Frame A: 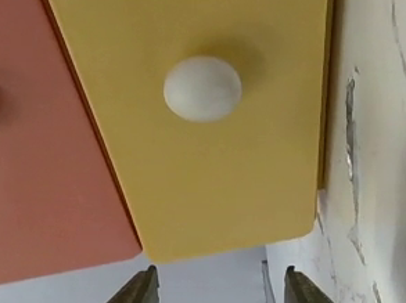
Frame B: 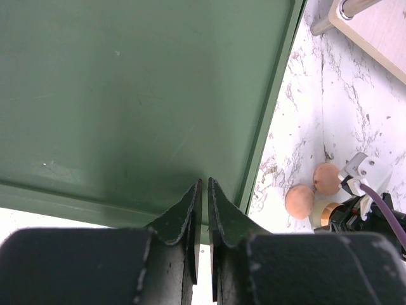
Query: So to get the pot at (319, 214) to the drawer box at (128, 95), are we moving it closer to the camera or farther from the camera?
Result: closer
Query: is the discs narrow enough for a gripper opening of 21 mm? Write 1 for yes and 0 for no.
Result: 0
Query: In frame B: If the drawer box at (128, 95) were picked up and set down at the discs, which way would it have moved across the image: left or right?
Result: right
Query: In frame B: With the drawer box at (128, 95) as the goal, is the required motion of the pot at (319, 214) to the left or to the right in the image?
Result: left
